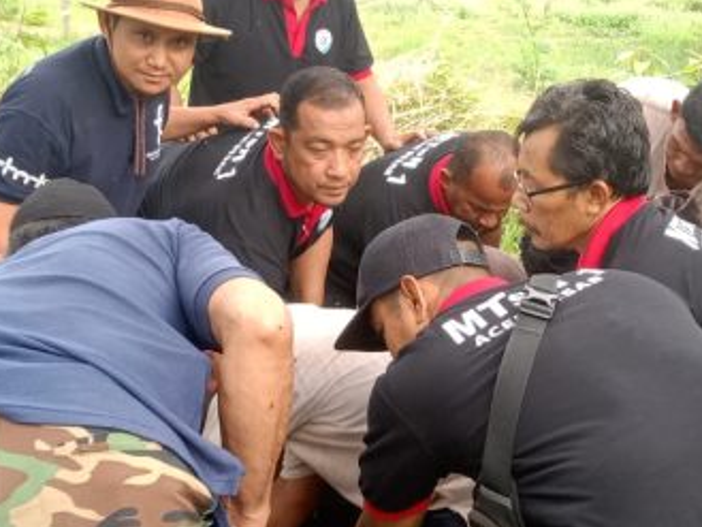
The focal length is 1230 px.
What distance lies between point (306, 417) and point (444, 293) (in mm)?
596

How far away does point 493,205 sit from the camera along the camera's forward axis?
3491 millimetres

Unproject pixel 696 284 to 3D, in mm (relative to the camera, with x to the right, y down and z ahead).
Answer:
(707, 43, 2472)

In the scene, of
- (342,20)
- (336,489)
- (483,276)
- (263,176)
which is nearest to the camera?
(483,276)

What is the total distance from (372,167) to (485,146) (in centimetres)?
56

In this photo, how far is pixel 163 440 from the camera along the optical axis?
2014 mm

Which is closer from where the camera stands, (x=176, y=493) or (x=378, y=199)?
(x=176, y=493)

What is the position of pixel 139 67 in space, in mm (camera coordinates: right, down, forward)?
(-590, -551, 3539)

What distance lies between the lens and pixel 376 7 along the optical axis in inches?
591

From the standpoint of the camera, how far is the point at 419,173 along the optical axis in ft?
12.1

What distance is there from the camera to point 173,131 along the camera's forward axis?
403 cm

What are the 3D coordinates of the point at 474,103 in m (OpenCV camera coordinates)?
(0.77, -0.99, 7.61)

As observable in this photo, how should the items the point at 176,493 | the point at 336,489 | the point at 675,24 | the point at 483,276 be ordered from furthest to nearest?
the point at 675,24 > the point at 336,489 > the point at 483,276 > the point at 176,493

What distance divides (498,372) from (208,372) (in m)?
0.57

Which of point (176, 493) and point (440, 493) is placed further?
point (440, 493)

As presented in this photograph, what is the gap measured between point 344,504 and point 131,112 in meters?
1.32

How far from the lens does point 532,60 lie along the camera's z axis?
9.12 metres

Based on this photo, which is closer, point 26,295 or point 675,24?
point 26,295

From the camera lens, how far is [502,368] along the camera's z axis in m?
1.98

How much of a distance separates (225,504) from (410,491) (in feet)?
1.32

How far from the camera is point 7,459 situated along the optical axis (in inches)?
74.6

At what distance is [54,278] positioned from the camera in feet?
7.12

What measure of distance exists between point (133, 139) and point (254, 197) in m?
0.42
